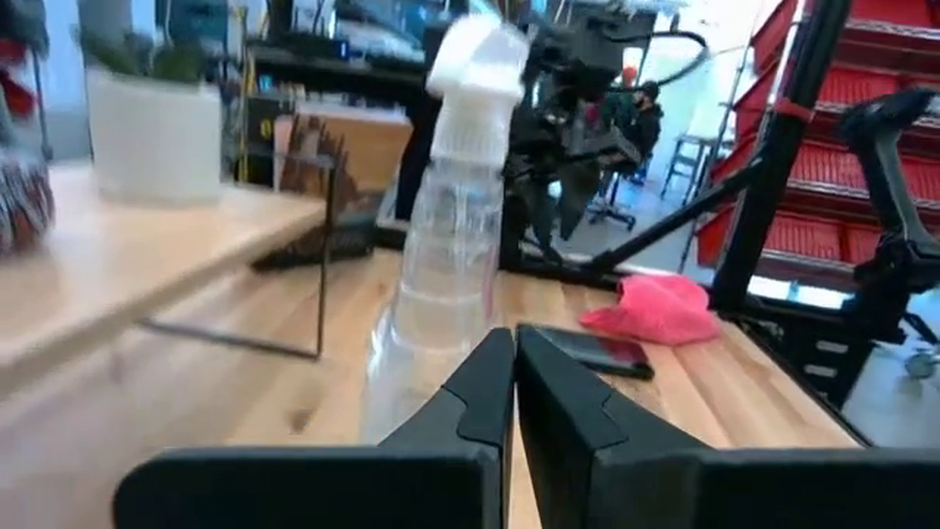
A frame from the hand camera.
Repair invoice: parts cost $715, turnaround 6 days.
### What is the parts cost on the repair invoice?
$715

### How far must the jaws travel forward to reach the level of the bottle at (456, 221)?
78 mm

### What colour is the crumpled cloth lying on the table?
The crumpled cloth is pink.

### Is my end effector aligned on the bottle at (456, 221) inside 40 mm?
Yes

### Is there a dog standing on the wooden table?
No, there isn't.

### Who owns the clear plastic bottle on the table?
Can't tell from the photo.

